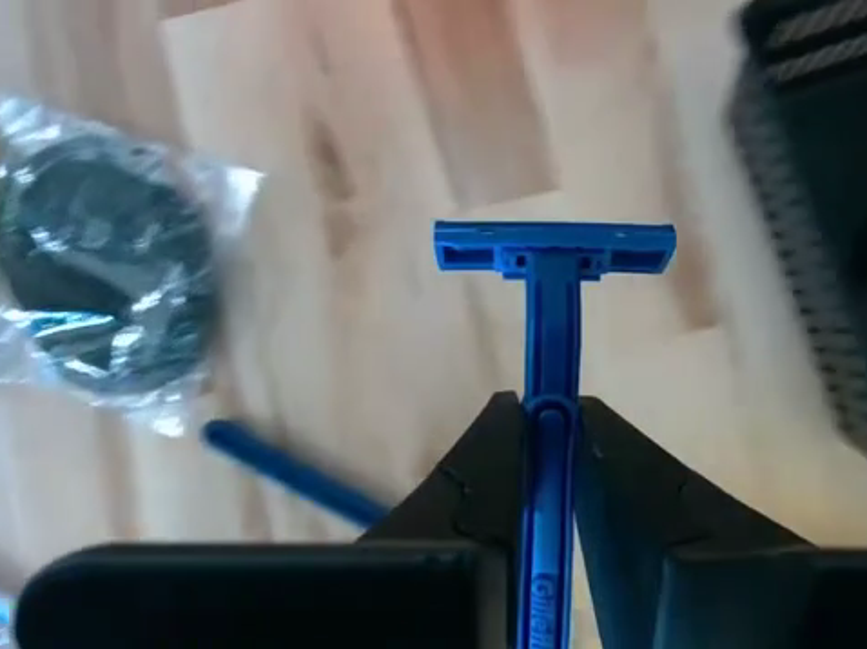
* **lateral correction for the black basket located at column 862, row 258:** 13 centimetres to the right
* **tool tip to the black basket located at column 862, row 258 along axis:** 13 centimetres
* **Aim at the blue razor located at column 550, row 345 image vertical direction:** up
